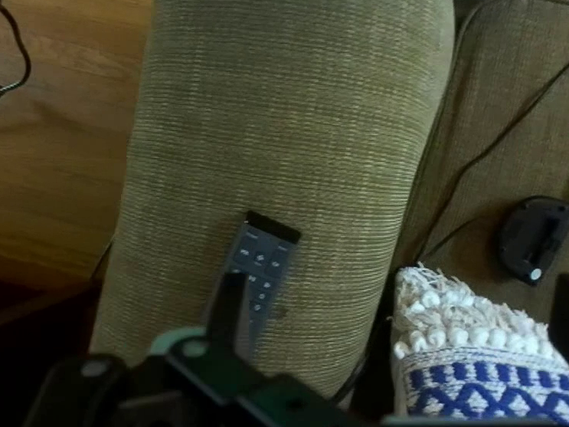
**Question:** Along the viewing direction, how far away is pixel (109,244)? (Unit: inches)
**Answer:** roughly 46.7 inches

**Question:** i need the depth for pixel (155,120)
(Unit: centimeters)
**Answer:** roughly 46.0 centimeters

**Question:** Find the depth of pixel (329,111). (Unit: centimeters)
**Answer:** roughly 43.5 centimeters

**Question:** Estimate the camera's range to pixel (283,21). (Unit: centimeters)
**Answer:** roughly 42.5 centimeters

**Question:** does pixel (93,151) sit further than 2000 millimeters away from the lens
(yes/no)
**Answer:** no

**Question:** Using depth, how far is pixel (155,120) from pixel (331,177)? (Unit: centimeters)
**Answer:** roughly 15.0 centimeters

